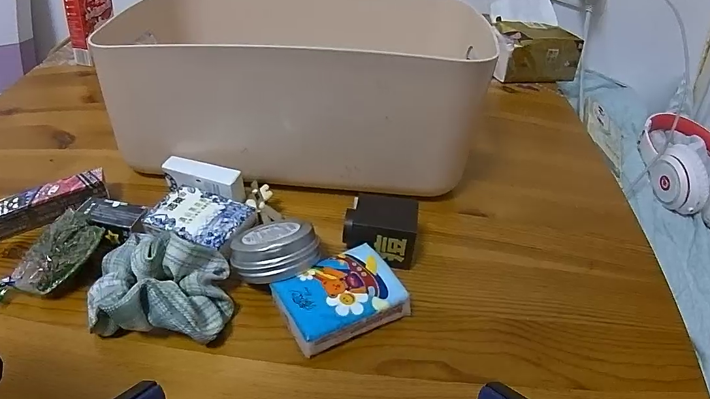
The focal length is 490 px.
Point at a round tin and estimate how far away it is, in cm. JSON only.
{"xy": [275, 251], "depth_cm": 26.5}
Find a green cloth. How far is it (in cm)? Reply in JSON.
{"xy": [156, 281], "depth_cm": 24.5}
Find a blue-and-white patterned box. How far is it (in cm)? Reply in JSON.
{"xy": [203, 219], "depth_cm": 30.2}
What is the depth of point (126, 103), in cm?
31.1
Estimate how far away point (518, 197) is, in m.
0.371
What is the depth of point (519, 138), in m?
0.444
